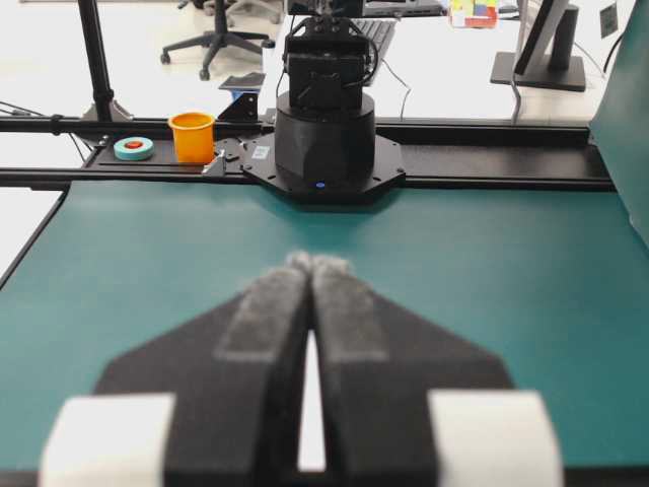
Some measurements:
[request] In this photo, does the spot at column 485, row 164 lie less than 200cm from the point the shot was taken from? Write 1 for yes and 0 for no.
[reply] 1
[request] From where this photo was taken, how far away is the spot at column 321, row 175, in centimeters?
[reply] 74cm.
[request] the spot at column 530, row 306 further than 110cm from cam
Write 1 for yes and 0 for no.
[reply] 0
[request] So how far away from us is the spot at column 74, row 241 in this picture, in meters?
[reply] 0.69m.
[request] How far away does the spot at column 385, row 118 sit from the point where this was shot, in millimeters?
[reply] 968mm.
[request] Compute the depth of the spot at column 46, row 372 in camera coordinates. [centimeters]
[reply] 53cm.
